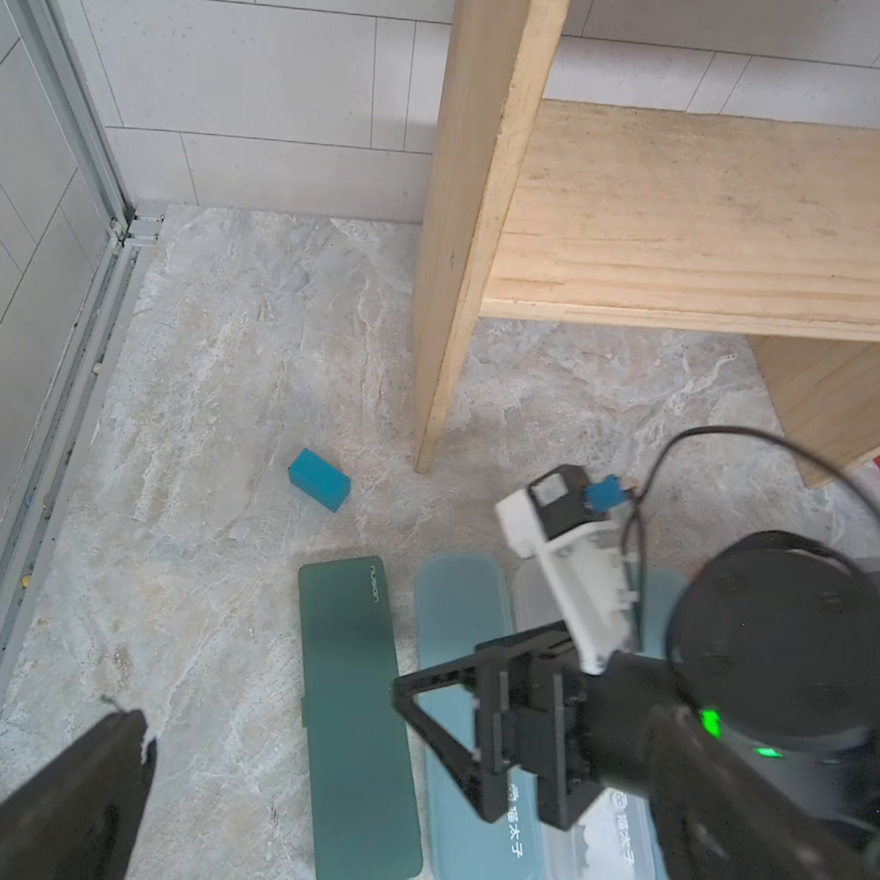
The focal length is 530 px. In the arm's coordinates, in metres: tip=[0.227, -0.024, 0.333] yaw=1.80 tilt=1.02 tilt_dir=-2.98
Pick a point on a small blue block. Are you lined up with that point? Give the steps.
Small blue block: at (317, 478)
Going straight down, the gripper lands at: (352, 763)
Offset right in the picture ≈ -0.038 m
Offset up in the picture ≈ 0.193 m
Picture right, in the arm's axes = (cos(yaw), sin(yaw)) = (cos(1.80), sin(1.80)) = (-0.227, 0.974)
Picture up, in the arm's axes = (-sin(yaw), cos(yaw)) = (-0.974, -0.227)
Move = offset right · picture right + offset up · picture up = -0.038 · (-0.227, 0.974) + 0.193 · (-0.974, -0.227) = (-0.179, -0.081) m
Goal = tip + move = (0.227, -0.024) + (-0.179, -0.081) = (0.048, -0.105) m
Length of the move = √((-0.179)² + (-0.081)²) = 0.196 m
Lined up (within 0.02 m)? 0.196 ≥ 0.02, so no
